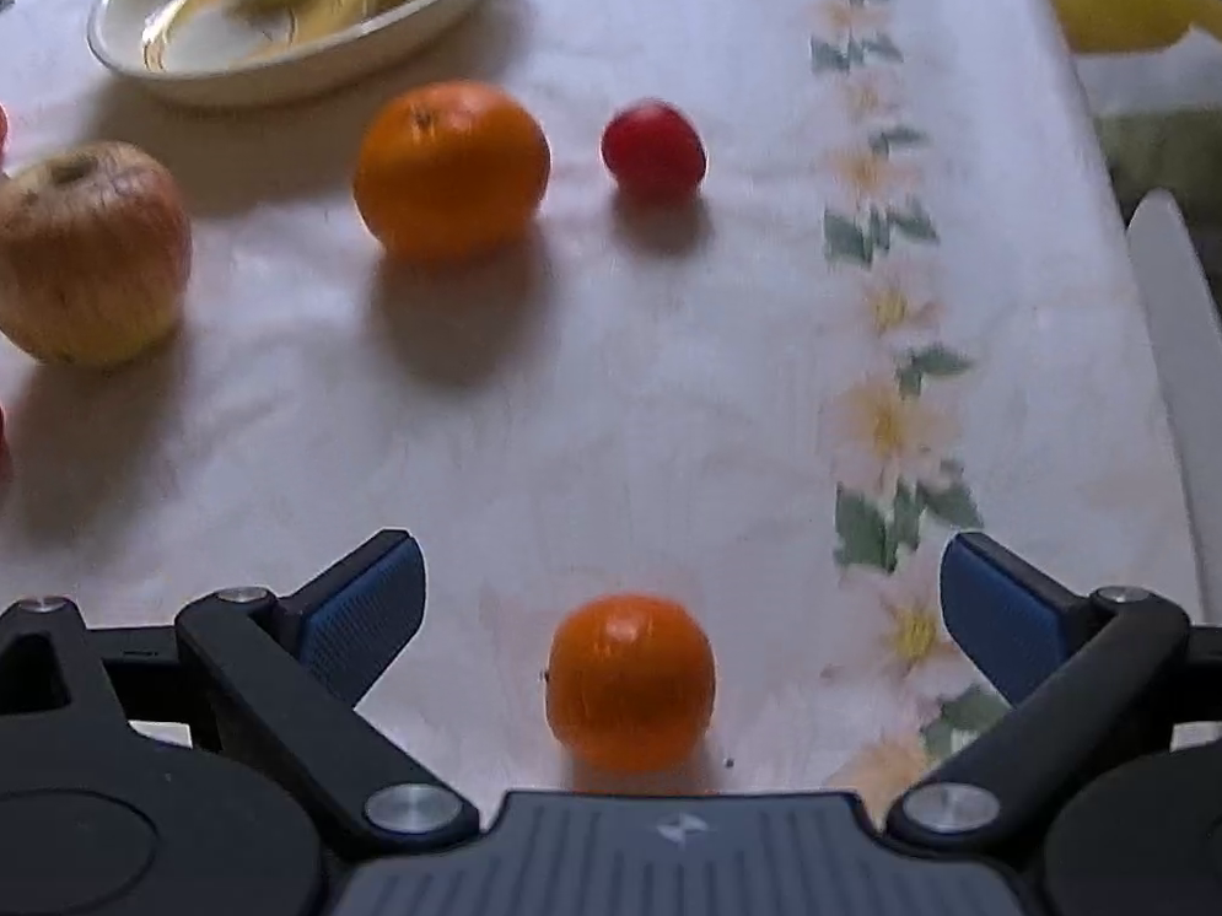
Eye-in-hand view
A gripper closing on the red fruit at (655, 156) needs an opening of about 2.9 cm.
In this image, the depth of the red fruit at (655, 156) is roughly 27.3 cm.
